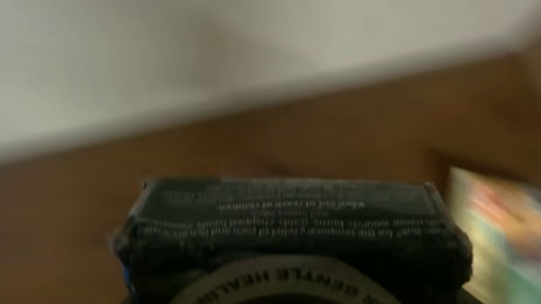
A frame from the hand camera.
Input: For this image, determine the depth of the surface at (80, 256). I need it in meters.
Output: about 0.318 m
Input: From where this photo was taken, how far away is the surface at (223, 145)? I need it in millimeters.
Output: about 380 mm
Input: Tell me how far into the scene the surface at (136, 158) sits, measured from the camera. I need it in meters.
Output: about 0.359 m
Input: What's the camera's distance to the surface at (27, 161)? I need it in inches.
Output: about 13.3 in
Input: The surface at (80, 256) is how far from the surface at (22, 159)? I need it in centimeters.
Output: about 10.3 cm
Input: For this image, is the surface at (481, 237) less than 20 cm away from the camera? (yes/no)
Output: no
